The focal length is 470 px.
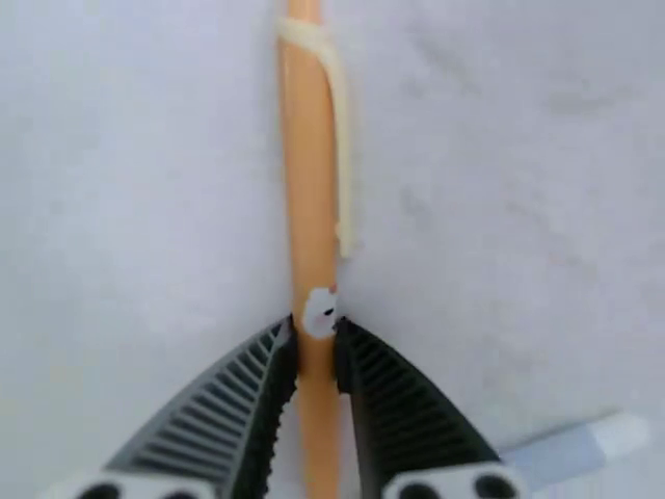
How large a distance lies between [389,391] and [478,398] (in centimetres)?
7.1

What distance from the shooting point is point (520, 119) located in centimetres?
12.4

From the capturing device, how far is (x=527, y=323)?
14.9cm

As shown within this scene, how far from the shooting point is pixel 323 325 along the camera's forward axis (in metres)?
0.128

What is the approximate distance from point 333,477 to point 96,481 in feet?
0.302

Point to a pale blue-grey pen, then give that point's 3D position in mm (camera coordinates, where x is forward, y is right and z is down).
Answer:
(582, 442), at (164, 87, 66)

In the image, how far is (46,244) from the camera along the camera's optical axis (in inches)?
5.34

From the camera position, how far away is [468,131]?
0.125m

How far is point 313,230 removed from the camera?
12.8 cm

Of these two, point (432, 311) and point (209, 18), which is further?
point (432, 311)

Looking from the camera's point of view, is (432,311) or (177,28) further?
(432,311)

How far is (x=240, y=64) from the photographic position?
0.384 ft

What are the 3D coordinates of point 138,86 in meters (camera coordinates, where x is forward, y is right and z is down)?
(0.118, -0.049, -0.041)

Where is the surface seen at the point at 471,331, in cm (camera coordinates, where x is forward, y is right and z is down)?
(15.1, 4.5, 2.5)

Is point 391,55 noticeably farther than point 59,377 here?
No

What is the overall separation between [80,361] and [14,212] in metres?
0.052

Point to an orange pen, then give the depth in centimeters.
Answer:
(310, 177), 12.4 centimeters

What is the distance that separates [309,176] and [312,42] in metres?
0.032

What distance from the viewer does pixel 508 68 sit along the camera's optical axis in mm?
119
